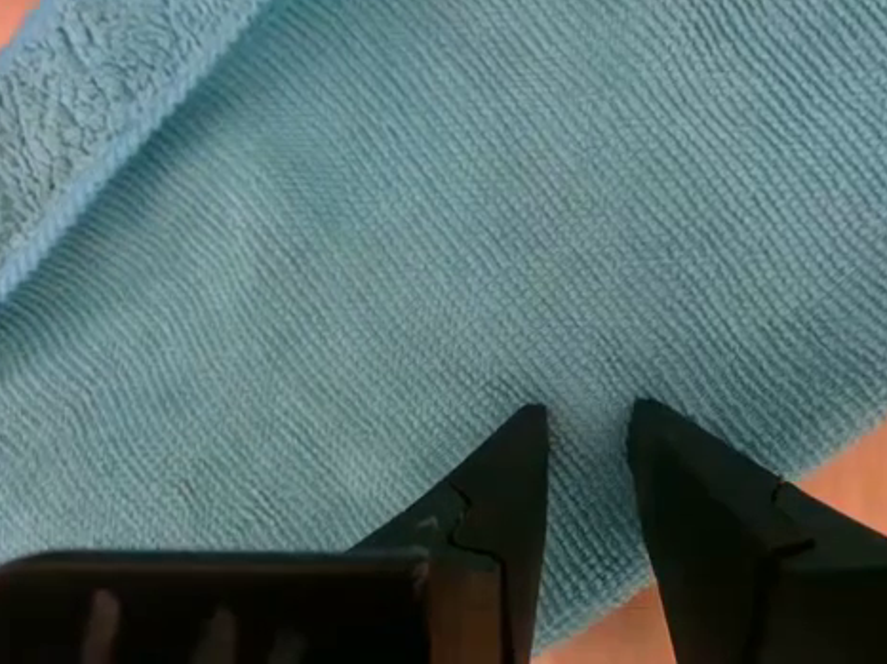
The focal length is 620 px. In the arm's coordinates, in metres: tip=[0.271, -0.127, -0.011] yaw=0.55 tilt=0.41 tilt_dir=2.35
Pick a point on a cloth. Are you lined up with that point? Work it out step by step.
Cloth: pixel (585, 427)
Spot straight below the gripper: (589, 435)
Gap right in the picture ≈ 0.000 m
Gap up in the picture ≈ 0.001 m
Picture right, in the arm's axes = (cos(yaw), sin(yaw)) = (cos(0.55), sin(0.55)) = (0.853, 0.523)
Picture up, in the arm's axes = (-sin(yaw), cos(yaw)) = (-0.523, 0.853)
Move = gap right × picture right + gap up × picture up = 0.000 × (0.853, 0.523) + 0.001 × (-0.523, 0.853) = (-0.001, 0.001) m
Goal = tip + move = (0.271, -0.127) + (-0.001, 0.001) = (0.270, -0.126) m
Distance to move = √((-0.001)² + 0.001²) = 0.001 m
Lined up (within 0.02 m)? 0.001 < 0.02, so yes
